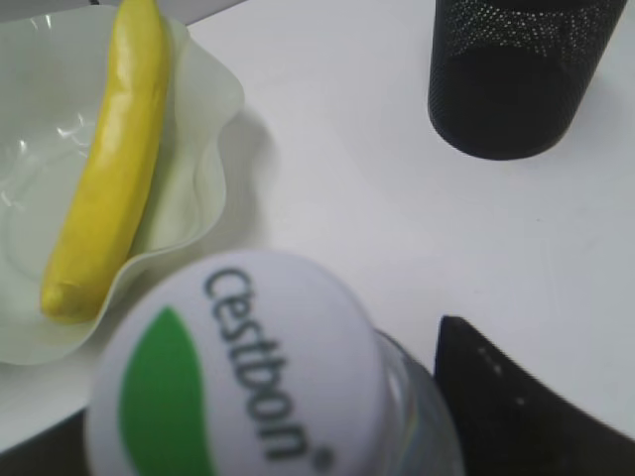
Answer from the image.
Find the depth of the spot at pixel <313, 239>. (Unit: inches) 9.8 inches
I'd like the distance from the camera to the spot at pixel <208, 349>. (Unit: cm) 6.1 centimetres
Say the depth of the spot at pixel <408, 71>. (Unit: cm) 29.5 centimetres
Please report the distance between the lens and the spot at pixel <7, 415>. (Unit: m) 0.228 metres
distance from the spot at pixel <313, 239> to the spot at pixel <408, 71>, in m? 0.123 metres
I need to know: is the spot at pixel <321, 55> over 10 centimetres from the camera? Yes
